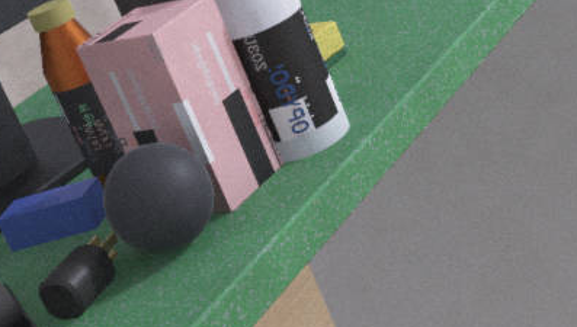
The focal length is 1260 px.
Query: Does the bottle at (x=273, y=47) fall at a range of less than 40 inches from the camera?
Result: yes
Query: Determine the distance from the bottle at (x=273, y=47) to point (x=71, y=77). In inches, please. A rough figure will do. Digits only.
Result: 6
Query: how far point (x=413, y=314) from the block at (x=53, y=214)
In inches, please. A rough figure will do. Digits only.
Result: 31
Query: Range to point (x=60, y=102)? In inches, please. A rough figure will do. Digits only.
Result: 35
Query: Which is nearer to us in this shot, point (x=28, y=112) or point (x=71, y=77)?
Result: point (x=71, y=77)
